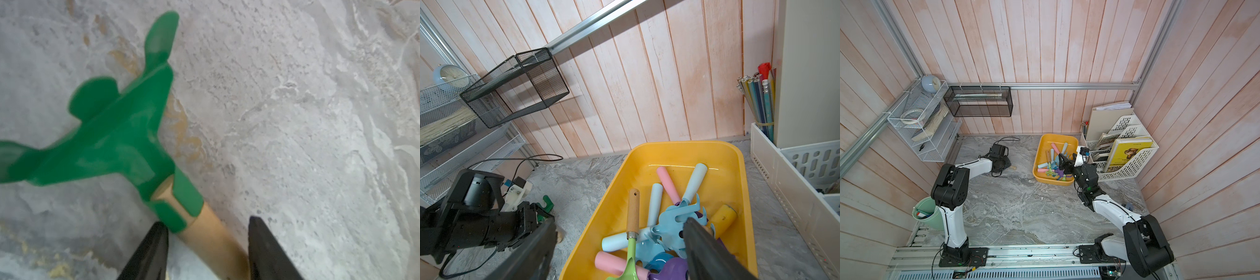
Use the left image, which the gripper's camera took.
- left or right of the jaws: the green hand rake near (115, 138)
Answer in a sentence.
- Relative to my fingers, the green hand rake near (115, 138) is on my left.
- Checking: how far is the green hand rake near (115, 138) from my camera right now, in metres? Answer in a sentence.
- Seen from the camera, the green hand rake near (115, 138) lies at a depth of 0.09 meters.
- up or down in the picture so the gripper points at the green hand rake near (115, 138)
Answer in a sentence.
- Seen from the hand camera, aiming at the green hand rake near (115, 138) calls for a shift up.
